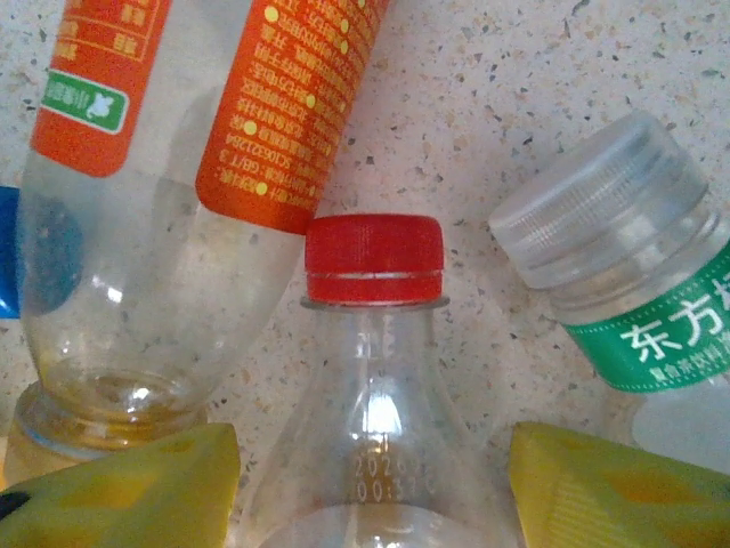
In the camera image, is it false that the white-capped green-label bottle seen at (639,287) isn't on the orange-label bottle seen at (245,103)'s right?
Yes
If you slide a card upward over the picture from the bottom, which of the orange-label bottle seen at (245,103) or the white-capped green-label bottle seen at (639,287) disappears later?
The orange-label bottle
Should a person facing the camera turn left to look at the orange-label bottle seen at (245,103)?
No
